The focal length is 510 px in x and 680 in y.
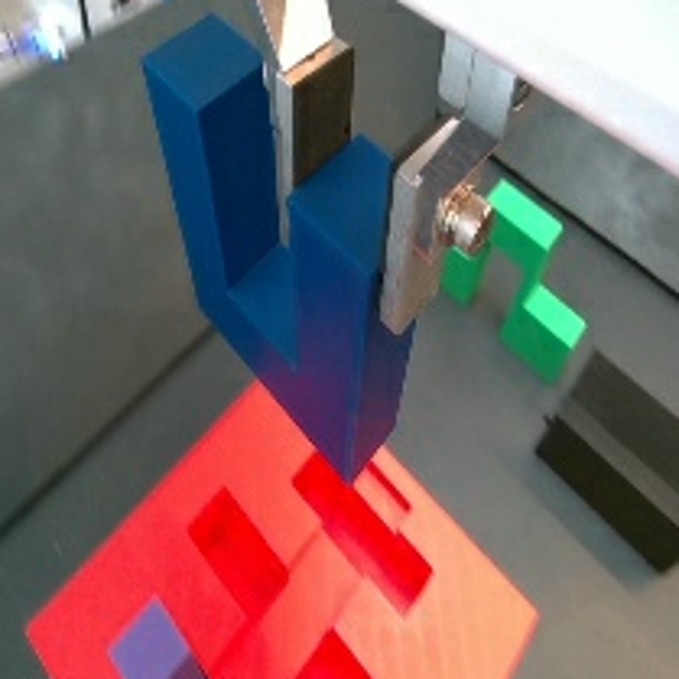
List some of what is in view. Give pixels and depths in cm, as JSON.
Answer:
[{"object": "board", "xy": [469, 635], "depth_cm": 32.1}]

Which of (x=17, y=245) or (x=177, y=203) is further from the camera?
(x=17, y=245)

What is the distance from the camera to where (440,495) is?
42.1 cm

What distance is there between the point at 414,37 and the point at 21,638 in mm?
599

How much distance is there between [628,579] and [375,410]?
32.6cm

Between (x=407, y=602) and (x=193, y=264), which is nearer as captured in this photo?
(x=193, y=264)

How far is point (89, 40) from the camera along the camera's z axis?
40.1 cm

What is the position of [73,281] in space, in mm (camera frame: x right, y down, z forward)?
(-213, -35, 399)

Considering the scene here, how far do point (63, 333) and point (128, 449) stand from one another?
8.7cm

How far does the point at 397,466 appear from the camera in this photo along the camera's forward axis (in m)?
0.371

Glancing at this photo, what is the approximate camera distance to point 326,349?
17.1 centimetres

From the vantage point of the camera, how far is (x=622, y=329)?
52.2 cm

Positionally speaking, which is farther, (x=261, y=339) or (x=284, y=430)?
(x=284, y=430)

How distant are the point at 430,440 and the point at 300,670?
181 mm

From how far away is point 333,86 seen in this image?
0.142m

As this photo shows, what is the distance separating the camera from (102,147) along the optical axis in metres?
0.409

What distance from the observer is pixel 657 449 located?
43.9 cm

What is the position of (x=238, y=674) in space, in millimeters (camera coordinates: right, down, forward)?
(-62, 155, 308)
